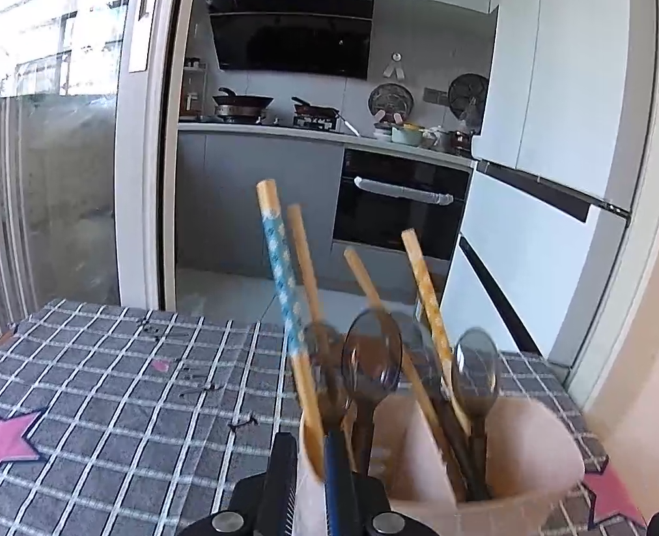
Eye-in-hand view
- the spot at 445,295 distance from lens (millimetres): 1470
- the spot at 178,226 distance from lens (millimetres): 2027
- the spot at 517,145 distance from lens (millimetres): 906
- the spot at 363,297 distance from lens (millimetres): 2018
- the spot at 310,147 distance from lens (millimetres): 1832
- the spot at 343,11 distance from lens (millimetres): 1804
